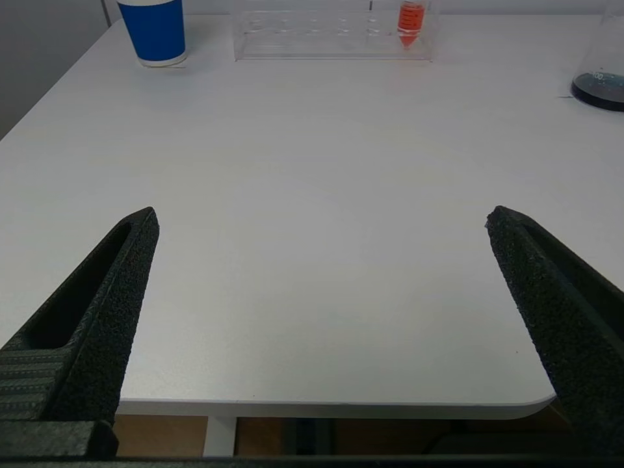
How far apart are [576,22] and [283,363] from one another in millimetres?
699

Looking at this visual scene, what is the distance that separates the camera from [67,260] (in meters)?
0.27

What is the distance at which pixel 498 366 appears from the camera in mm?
228

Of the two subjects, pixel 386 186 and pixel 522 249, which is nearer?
pixel 522 249

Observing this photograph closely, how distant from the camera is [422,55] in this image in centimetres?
53.1

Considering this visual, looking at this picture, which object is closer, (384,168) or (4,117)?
(384,168)

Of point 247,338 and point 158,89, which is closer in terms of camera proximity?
point 247,338

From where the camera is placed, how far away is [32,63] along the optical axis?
2.308 feet

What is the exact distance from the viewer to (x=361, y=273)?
0.894 feet

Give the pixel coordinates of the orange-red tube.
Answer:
(410, 19)

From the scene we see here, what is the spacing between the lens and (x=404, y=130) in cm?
40.2

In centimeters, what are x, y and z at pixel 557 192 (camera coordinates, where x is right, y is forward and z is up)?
(19.3, 33.8, 3.3)

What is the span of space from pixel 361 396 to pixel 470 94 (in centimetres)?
36.9

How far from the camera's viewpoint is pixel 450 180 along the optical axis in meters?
0.35

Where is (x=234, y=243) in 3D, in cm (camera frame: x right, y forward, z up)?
(-5.4, 28.9, -0.6)

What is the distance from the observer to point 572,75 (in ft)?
1.65

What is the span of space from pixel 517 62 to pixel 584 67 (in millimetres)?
80

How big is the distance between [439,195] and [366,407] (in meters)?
0.18
